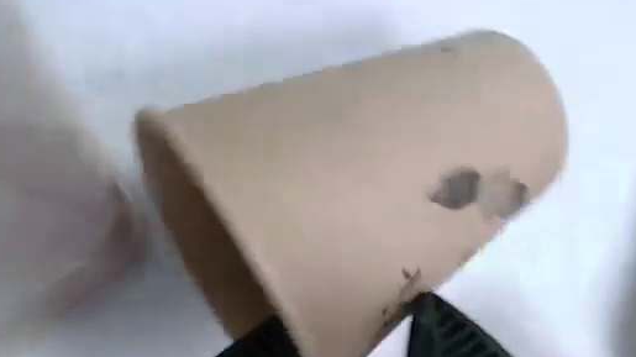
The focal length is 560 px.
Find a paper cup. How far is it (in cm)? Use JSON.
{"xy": [325, 195], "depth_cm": 10.1}
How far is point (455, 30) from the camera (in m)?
0.186
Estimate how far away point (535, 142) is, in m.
0.140
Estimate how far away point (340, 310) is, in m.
0.105
